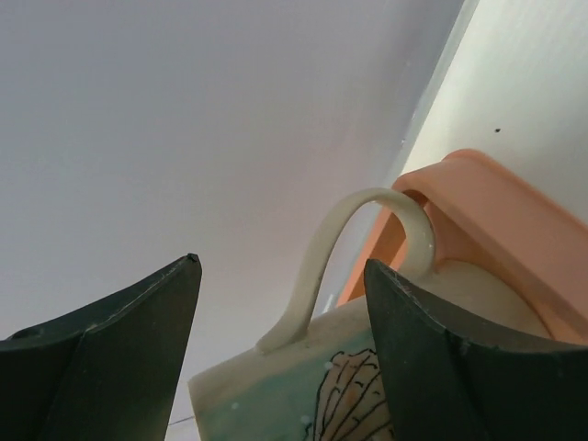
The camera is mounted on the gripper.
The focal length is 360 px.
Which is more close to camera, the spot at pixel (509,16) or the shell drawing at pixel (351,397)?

the shell drawing at pixel (351,397)

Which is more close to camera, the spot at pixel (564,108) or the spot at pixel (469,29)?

the spot at pixel (564,108)

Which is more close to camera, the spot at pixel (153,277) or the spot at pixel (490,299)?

the spot at pixel (153,277)

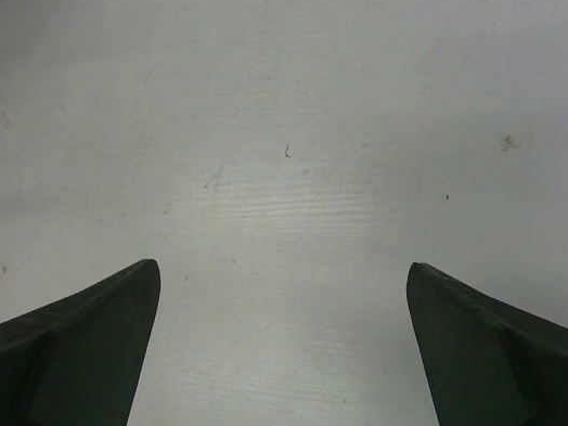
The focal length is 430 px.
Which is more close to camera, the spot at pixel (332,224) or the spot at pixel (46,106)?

the spot at pixel (332,224)

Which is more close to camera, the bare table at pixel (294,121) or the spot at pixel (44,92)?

the bare table at pixel (294,121)

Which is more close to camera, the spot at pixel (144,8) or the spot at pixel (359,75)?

the spot at pixel (359,75)

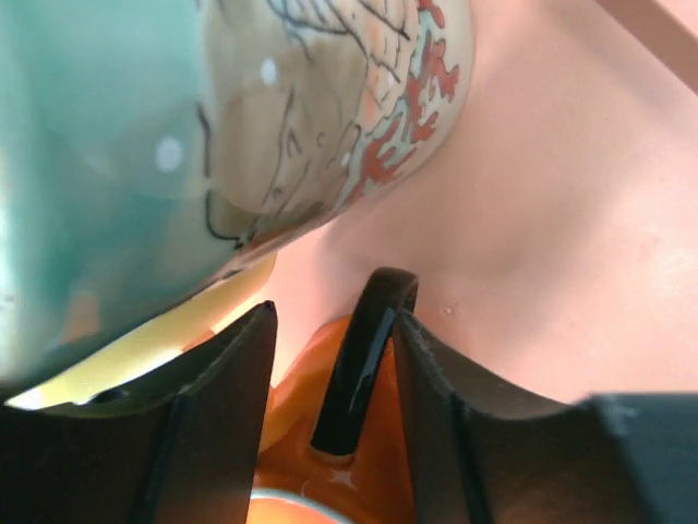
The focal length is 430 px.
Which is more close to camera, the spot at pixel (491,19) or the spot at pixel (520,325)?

the spot at pixel (491,19)

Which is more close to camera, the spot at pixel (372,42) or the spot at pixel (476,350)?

the spot at pixel (372,42)

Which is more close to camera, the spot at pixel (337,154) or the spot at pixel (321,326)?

the spot at pixel (337,154)

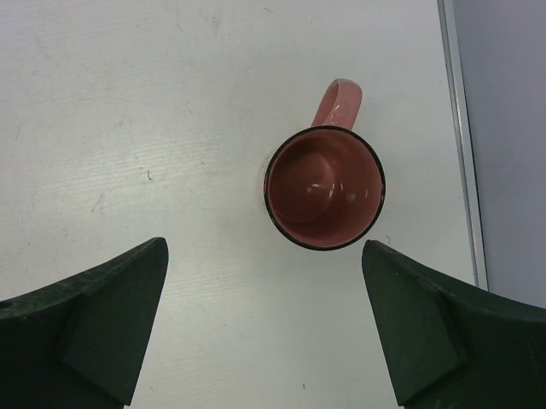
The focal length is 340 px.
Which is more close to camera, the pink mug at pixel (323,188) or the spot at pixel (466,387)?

the spot at pixel (466,387)

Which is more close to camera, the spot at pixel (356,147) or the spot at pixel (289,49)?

the spot at pixel (356,147)

